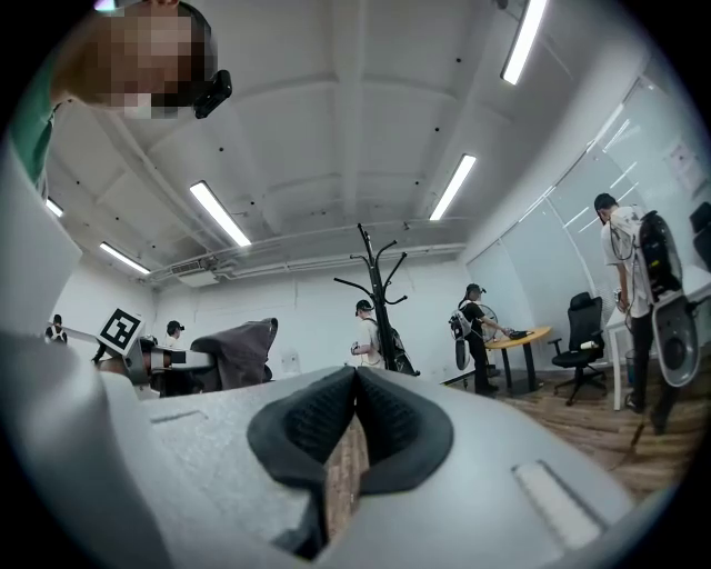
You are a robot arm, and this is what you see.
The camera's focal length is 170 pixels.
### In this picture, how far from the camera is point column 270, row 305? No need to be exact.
341 cm

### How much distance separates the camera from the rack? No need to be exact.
79 cm

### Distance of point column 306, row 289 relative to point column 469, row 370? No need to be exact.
399 cm

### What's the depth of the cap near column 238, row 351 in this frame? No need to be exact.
23 cm

